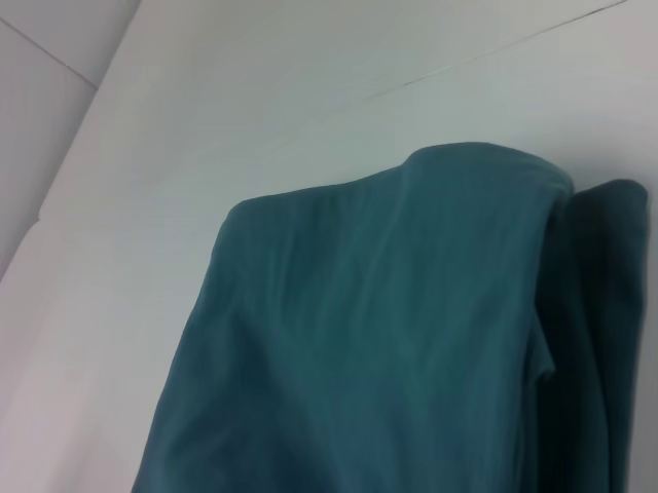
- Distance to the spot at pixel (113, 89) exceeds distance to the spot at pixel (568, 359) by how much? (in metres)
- 0.610 metres
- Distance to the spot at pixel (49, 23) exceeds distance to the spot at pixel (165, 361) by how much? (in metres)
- 0.436 metres
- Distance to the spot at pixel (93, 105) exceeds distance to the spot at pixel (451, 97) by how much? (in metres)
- 0.506 metres
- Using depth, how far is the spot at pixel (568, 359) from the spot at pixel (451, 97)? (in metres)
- 0.187 metres
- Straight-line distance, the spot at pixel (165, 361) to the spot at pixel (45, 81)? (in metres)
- 0.593 metres
